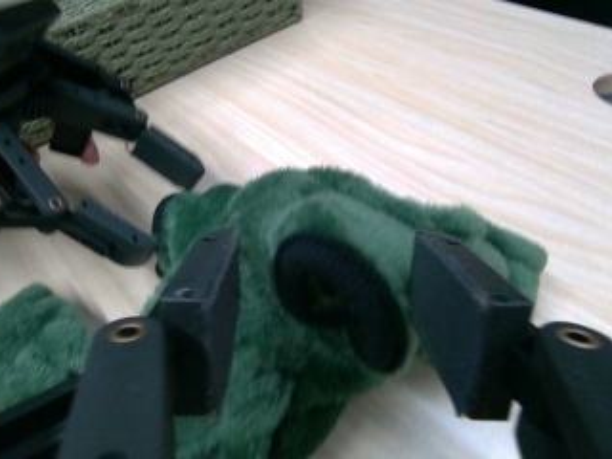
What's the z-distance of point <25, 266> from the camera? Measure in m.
Approximately 0.241 metres.
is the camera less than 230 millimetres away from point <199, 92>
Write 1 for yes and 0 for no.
0
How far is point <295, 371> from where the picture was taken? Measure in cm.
Approximately 15.6 centimetres.
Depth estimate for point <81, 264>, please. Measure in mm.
Approximately 239 millimetres.
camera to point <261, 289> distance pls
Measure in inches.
Approximately 6.2 inches.
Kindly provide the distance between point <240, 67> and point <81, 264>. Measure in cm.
Approximately 21.8 centimetres.
